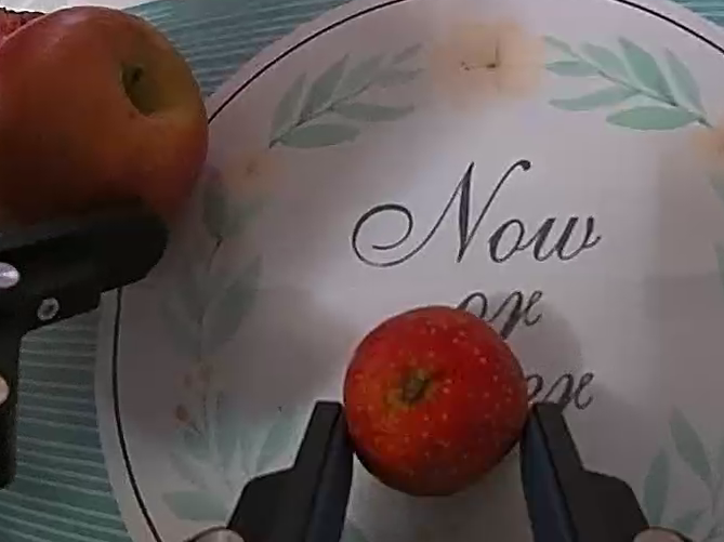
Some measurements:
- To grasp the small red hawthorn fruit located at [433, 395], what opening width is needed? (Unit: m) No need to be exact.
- 0.03 meters
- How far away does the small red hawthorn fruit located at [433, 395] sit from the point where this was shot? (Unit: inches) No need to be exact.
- 4 inches
